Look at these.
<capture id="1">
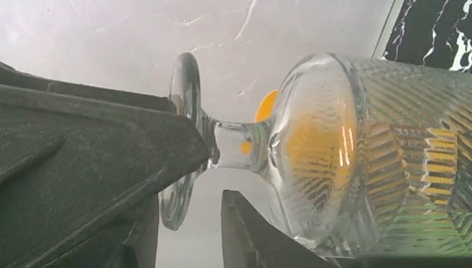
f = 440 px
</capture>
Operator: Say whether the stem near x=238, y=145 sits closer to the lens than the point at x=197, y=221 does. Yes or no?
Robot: Yes.
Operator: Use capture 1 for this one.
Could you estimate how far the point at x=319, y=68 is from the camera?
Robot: Approximately 13.6 cm.
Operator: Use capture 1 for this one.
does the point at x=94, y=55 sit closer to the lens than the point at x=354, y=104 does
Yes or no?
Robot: No.
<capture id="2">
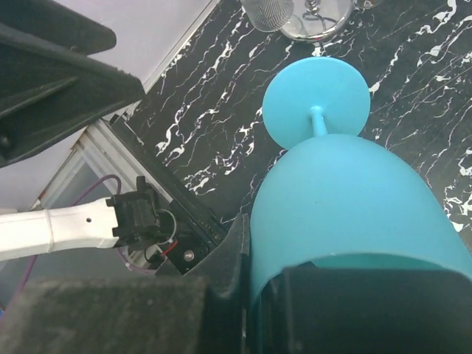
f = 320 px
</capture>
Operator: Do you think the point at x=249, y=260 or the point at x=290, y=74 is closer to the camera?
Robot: The point at x=249, y=260.
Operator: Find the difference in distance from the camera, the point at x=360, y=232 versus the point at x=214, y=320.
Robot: Approximately 3.2 cm.
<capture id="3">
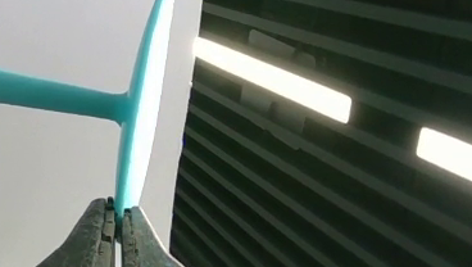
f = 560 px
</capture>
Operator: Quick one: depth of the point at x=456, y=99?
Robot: Approximately 214.8 cm.
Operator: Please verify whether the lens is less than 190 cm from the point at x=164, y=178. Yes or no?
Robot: Yes.
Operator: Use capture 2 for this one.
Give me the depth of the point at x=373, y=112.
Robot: Approximately 50.6 cm.
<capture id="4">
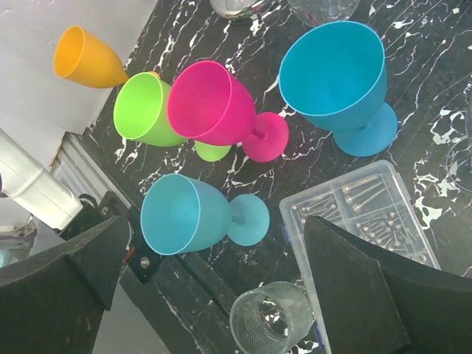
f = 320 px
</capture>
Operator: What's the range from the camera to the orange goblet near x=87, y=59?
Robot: Approximately 46.8 cm.
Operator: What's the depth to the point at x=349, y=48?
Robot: Approximately 29.3 cm.
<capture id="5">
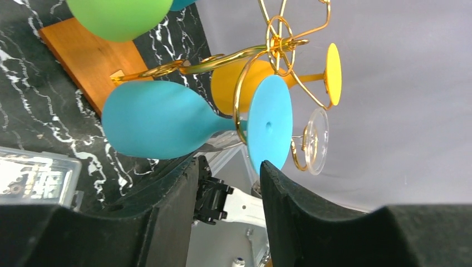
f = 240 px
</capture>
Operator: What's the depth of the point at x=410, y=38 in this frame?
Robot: Approximately 42.2 cm.
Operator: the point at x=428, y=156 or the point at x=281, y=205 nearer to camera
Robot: The point at x=281, y=205.
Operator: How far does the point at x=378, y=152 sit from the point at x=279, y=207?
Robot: Approximately 57.4 cm.
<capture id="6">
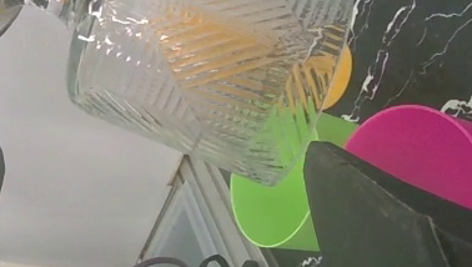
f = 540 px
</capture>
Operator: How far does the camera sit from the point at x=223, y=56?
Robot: Approximately 14.6 cm.
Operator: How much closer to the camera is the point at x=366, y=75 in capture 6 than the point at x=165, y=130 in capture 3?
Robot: 37.7 cm.
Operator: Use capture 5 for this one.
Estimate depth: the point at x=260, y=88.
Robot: Approximately 15.8 cm.
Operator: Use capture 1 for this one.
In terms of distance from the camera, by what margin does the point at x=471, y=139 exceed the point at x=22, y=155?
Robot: Approximately 2.7 cm.
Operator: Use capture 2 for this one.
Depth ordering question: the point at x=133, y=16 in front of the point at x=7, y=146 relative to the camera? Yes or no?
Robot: No.
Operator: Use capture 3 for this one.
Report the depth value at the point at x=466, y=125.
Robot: Approximately 213.2 cm.
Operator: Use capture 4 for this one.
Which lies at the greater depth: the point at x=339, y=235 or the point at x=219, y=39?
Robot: The point at x=219, y=39.
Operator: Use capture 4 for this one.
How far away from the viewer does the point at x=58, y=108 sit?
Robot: Approximately 69.1 cm.
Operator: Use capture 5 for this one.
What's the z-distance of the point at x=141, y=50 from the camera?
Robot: Approximately 46.2 cm.
